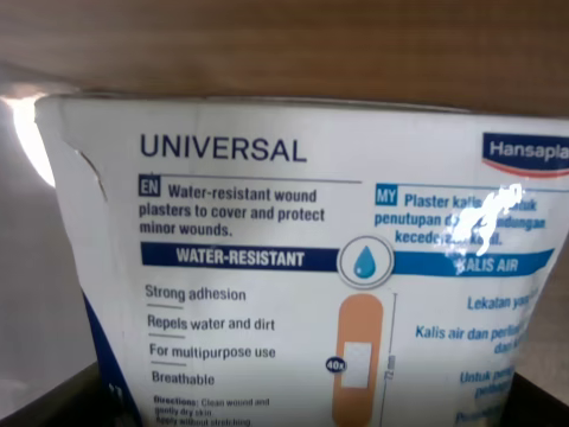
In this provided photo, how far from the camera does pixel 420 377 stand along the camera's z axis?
6.2 centimetres

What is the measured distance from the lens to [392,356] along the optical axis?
0.062m

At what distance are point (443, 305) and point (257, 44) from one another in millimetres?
191

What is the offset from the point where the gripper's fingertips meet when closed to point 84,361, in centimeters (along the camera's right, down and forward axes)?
(-14.2, 6.7, 17.6)

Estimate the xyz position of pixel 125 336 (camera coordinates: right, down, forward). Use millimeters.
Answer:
(-26, 20, 64)

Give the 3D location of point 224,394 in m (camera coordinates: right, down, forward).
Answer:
(-0.010, 0.030, 0.063)

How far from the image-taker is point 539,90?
197 millimetres

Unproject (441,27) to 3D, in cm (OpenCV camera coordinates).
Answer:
(8.3, -9.8, 19.7)

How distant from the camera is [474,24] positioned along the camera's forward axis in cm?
19.5

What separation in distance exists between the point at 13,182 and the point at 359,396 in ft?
0.868

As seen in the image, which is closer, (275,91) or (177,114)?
(177,114)

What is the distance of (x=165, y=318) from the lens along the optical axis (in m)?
0.062

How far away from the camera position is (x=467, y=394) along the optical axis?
0.206ft

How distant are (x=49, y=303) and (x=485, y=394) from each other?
278mm

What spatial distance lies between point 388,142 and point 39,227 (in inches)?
10.31

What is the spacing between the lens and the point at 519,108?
200 millimetres

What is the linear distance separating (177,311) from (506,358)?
2.16 inches

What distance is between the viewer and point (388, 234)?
0.058 m

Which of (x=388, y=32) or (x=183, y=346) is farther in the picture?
(x=388, y=32)

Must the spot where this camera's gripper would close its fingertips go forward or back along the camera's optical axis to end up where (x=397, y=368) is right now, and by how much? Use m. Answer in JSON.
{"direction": "back", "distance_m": 0.033}

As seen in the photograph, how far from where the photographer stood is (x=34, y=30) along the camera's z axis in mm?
228

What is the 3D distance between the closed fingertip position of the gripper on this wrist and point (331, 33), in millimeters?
173

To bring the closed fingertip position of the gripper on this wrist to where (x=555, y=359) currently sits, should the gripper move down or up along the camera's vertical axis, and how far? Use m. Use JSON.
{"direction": "down", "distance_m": 0.056}

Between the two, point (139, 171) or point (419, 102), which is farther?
point (419, 102)
